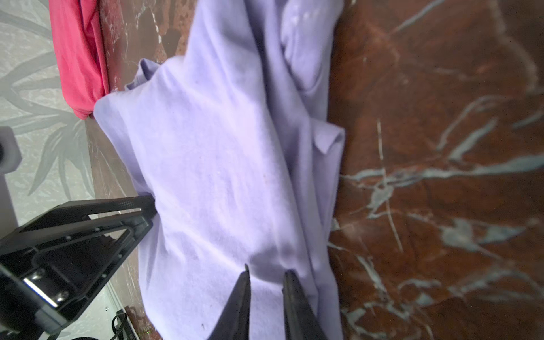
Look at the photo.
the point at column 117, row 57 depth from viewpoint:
240 mm.
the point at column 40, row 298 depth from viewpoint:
125 mm.
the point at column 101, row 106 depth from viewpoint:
170 mm.
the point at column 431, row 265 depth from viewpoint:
63 mm.
